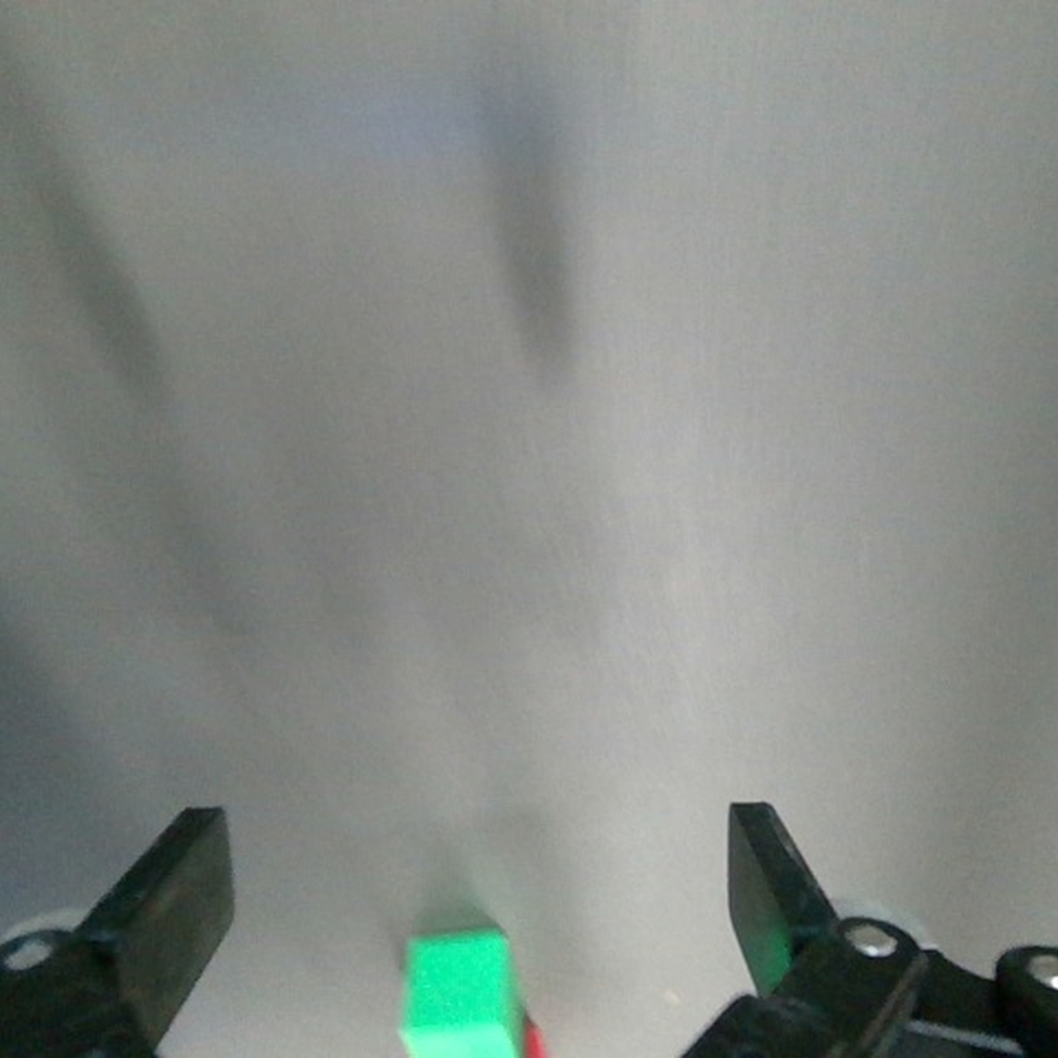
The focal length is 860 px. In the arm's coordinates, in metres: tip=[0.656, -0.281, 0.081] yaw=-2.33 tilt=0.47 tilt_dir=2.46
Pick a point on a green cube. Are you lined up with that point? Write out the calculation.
Green cube: at (463, 992)
Going straight down, the gripper lands at: (483, 603)
Gap right in the image ≈ -0.015 m
Gap up in the image ≈ -0.153 m
Image right, in the arm's axes = (cos(yaw), sin(yaw)) = (cos(-2.33), sin(-2.33)) = (-0.688, -0.725)
Image up, in the arm's axes = (-sin(yaw), cos(yaw)) = (0.725, -0.688)
Move = gap right × image right + gap up × image up = -0.015 × (-0.688, -0.725) + (-0.153) × (0.725, -0.688) = (-0.101, 0.116) m
New position = tip + move = (0.656, -0.281) + (-0.101, 0.116) = (0.555, -0.165) m
Length of the move = √((-0.101)² + 0.116²) = 0.154 m
Lined up (within 0.02 m)? 0.154 ≥ 0.02, so no
